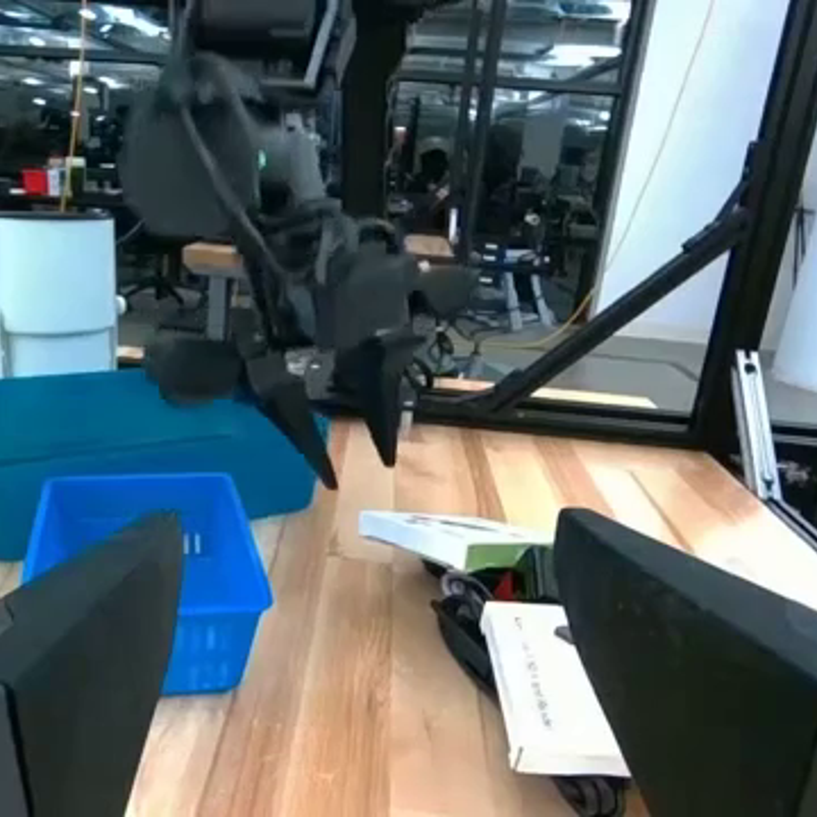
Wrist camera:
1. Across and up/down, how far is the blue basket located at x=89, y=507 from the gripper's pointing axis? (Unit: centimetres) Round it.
You'd move 15 cm to the left and 15 cm down.
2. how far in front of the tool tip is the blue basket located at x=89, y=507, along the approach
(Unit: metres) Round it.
0.31 m.
